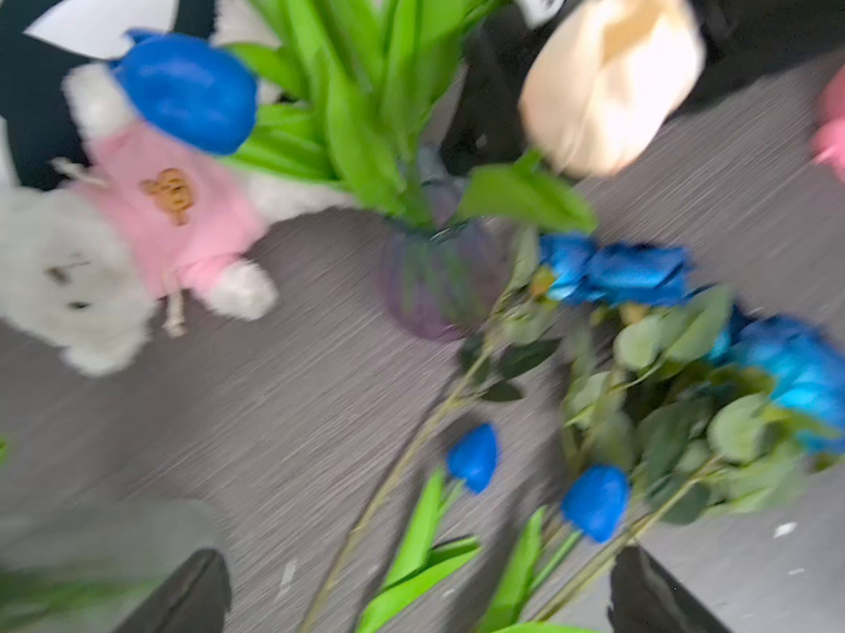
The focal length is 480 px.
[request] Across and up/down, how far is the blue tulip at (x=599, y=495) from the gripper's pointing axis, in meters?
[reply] right: 0.115 meters, down: 0.138 meters
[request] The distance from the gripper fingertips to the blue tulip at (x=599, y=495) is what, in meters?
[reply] around 0.233 meters
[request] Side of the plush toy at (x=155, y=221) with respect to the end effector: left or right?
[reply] left
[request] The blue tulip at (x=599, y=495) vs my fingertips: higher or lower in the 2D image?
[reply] higher
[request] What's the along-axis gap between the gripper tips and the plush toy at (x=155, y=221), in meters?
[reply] around 0.294 meters
